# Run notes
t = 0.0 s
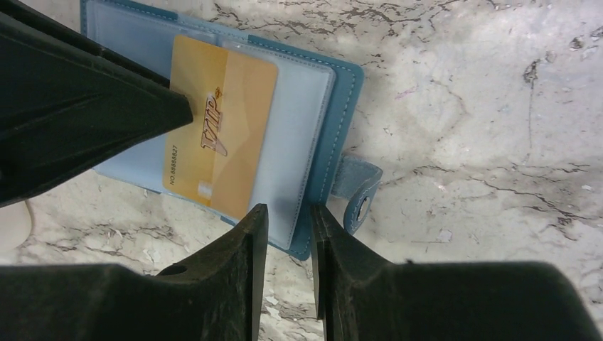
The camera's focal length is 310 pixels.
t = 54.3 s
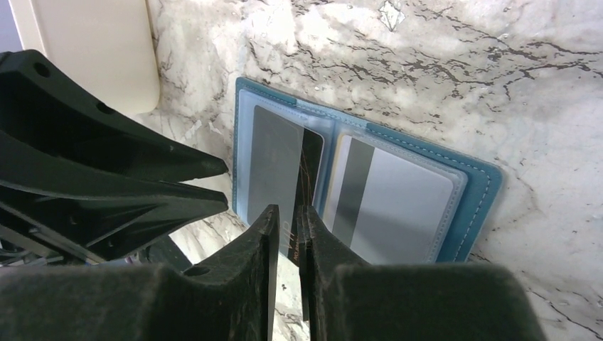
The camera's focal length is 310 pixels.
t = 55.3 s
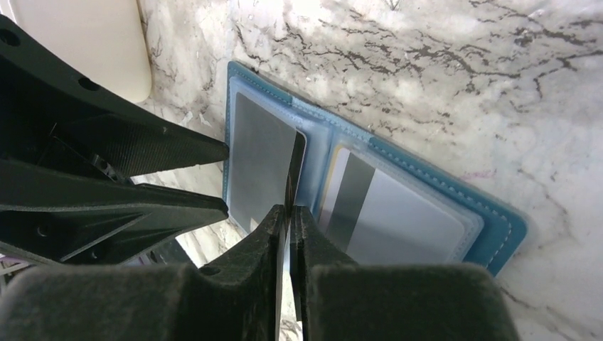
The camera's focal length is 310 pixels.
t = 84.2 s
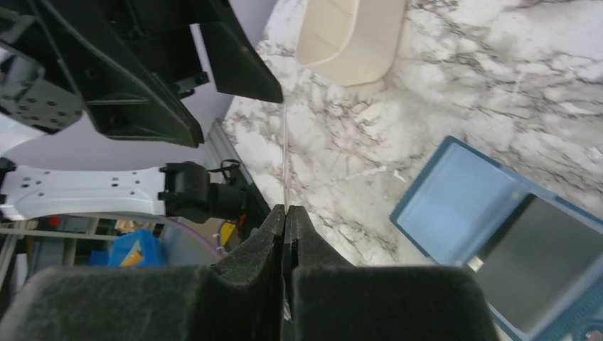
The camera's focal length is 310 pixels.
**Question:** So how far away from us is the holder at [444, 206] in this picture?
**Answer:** 27.6 centimeters

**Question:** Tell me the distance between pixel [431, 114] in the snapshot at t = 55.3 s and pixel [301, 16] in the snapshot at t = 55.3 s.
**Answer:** 7.0 centimeters

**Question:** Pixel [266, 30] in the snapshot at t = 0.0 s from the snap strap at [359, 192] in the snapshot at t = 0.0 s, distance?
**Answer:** 8.9 centimeters

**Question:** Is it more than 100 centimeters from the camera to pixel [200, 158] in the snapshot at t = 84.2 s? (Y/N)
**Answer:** N

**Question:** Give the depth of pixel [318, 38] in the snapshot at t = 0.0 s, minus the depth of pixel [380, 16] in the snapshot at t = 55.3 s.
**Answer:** 3.7 centimeters

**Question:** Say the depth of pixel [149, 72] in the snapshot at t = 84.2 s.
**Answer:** 16.1 centimeters

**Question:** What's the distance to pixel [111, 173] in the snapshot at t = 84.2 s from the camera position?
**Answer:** 45.0 centimeters

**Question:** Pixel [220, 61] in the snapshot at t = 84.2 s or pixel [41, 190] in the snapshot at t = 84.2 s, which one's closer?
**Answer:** pixel [220, 61] in the snapshot at t = 84.2 s

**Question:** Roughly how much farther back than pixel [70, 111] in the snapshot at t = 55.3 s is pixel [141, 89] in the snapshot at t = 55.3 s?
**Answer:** 11.5 centimeters

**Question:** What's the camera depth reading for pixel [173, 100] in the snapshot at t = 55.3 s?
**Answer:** 24.9 centimeters

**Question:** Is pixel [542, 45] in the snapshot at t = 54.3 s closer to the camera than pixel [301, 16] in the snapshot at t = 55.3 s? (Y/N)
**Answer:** Y

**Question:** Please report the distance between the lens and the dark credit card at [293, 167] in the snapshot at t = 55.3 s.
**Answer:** 14.7 centimeters

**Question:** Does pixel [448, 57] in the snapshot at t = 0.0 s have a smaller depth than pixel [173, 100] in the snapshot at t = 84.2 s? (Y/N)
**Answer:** Y

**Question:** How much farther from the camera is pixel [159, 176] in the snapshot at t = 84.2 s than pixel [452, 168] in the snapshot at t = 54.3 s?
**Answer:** 34.8 centimeters

